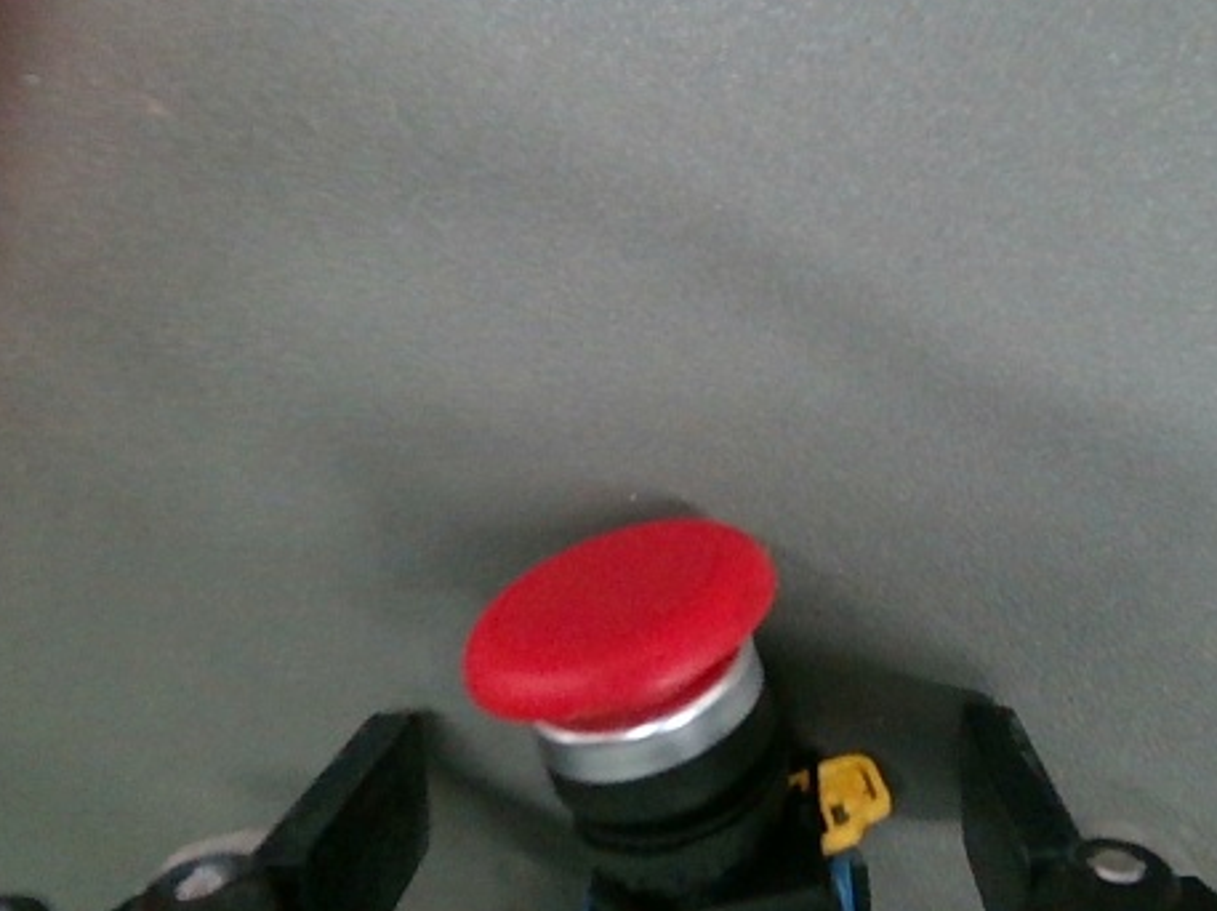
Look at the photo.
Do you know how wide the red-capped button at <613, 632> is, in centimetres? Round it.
Best guess: 4 cm.

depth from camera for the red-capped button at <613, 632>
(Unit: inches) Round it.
It's roughly 5 in from the lens.

